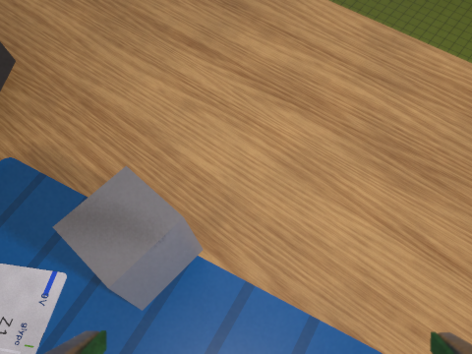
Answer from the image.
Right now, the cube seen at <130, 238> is 13 cm from the gripper tips.
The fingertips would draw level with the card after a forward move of 13 cm.
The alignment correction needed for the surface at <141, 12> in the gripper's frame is 13 cm to the left and 20 cm up.
